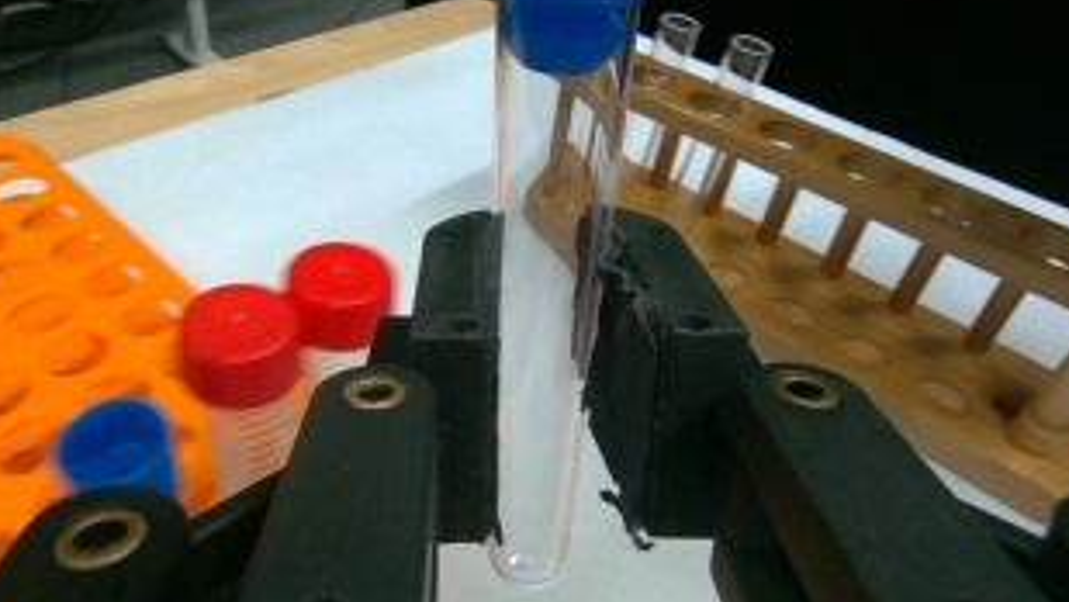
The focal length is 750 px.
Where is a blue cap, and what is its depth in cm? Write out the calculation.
Position in the image: (115, 448)
Edges: (57, 448), (171, 448)
Apparent size = 171 - 57 = 114 px
Real size ≈ 1.5 cm
Depth = focal length * real size / apparent size = 750 * 1.5 / 114 = 9.9 cm
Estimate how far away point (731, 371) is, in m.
0.07
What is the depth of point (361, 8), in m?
2.14
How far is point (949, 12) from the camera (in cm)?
83.8
